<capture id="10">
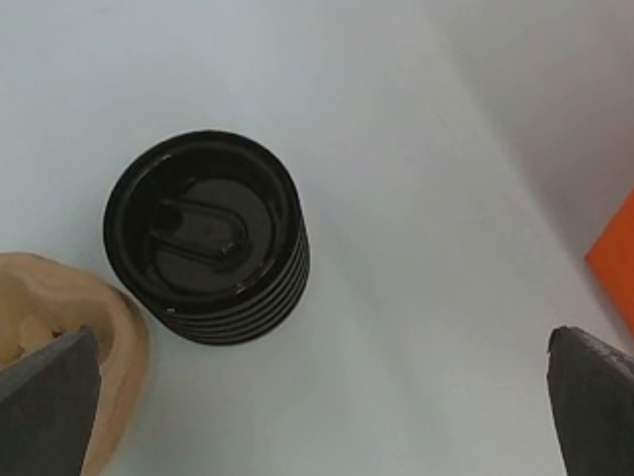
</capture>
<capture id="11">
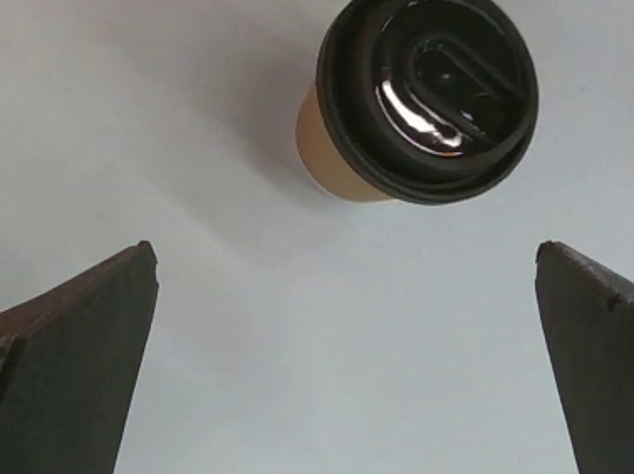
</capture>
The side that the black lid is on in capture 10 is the left.
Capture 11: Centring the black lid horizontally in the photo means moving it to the left.
